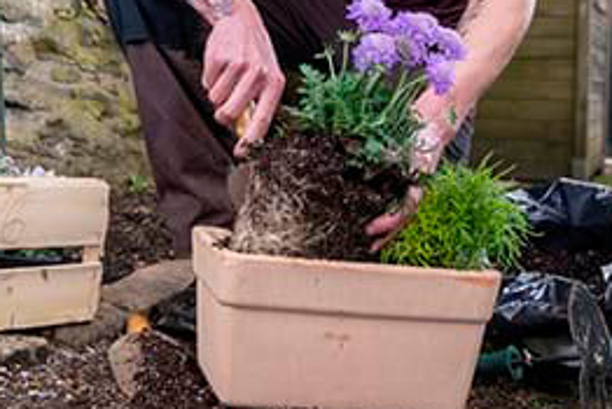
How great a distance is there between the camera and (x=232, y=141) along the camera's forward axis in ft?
6.57

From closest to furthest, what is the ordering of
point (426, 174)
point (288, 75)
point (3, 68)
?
1. point (426, 174)
2. point (288, 75)
3. point (3, 68)

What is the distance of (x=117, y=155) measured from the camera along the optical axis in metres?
3.29

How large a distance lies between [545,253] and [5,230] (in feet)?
4.08

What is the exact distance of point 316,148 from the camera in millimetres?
1395

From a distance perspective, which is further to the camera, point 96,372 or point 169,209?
point 169,209

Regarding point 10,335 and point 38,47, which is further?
point 38,47

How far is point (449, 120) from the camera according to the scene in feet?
4.95

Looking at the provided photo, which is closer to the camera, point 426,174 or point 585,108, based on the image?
point 426,174

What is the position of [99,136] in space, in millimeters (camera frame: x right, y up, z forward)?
(-784, 254, 3179)

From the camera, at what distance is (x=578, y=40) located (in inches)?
198

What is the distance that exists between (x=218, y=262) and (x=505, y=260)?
2.38 feet

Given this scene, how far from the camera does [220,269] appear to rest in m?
1.36

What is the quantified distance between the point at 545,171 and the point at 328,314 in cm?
403

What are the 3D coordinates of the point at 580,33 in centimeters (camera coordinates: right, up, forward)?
(152, 97, 502)

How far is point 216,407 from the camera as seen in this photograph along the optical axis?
4.75ft

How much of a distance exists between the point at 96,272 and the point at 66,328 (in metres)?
0.13

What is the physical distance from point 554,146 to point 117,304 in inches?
146

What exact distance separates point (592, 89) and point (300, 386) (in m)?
4.45

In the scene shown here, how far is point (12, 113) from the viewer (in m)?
2.75

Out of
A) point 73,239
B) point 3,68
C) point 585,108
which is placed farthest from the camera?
point 585,108

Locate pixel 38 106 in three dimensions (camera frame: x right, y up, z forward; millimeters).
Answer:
(-925, 336, 2865)

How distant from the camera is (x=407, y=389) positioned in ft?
4.85
